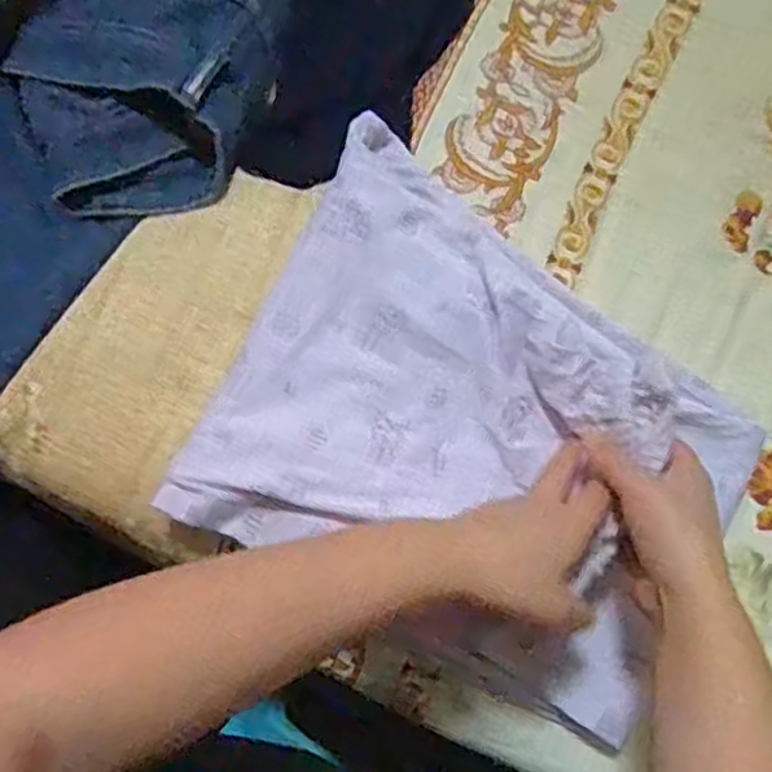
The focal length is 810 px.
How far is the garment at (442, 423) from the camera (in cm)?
52.3
